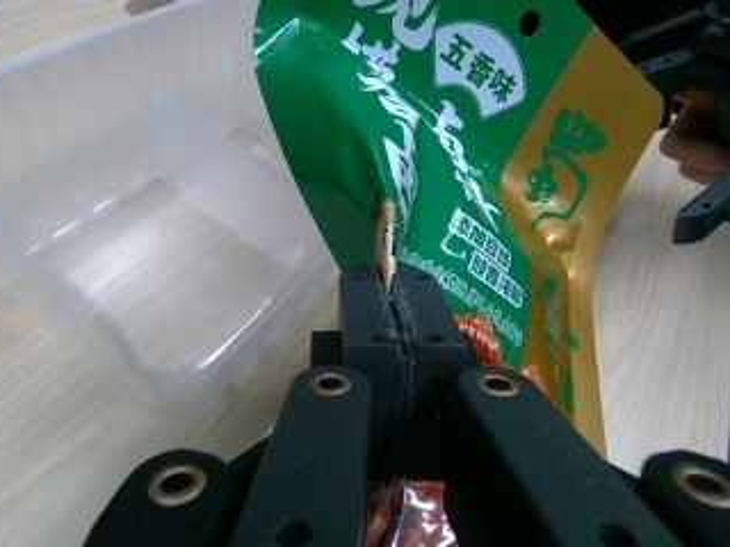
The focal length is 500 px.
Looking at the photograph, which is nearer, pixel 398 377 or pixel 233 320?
pixel 398 377

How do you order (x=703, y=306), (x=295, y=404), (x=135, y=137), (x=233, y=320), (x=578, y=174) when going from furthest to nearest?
(x=703, y=306) → (x=135, y=137) → (x=233, y=320) → (x=578, y=174) → (x=295, y=404)

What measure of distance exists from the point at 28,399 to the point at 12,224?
0.088 meters

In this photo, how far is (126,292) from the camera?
0.246 metres

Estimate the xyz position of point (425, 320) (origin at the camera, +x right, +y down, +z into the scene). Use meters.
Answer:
(0.010, 0.008, 0.087)

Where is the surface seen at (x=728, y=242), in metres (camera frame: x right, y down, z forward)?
(0.276, -0.023, 0.387)

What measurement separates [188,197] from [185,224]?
0.020 m

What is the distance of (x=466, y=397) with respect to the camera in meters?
0.070

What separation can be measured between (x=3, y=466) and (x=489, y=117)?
0.226 meters

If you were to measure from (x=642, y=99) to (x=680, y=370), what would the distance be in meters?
0.188

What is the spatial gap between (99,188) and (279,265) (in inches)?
4.30

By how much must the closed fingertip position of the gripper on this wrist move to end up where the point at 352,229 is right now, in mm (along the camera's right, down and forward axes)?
(-7, -20, 26)

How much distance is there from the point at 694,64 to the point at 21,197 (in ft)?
1.119

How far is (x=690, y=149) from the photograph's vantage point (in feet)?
0.983

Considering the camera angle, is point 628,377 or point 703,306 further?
point 703,306

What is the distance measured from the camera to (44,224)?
249 millimetres

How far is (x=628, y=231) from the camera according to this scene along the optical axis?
0.369 m

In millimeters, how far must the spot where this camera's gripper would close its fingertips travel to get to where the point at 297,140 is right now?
50

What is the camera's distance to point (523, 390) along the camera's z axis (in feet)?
0.234

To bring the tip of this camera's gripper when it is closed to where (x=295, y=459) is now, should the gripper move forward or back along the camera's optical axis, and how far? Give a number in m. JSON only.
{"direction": "back", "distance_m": 0.057}

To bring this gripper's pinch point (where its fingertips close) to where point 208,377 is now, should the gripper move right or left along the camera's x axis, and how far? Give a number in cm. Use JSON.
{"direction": "left", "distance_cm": 6.5}

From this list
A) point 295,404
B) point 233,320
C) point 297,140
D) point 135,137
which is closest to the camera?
point 295,404

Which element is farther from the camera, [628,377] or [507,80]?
[628,377]

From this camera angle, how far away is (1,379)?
207 mm

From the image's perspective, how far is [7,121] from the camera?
20.8 cm

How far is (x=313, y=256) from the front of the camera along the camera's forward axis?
26.7 centimetres

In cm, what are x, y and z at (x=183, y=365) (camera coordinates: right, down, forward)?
(-8.6, 4.4, 22.9)
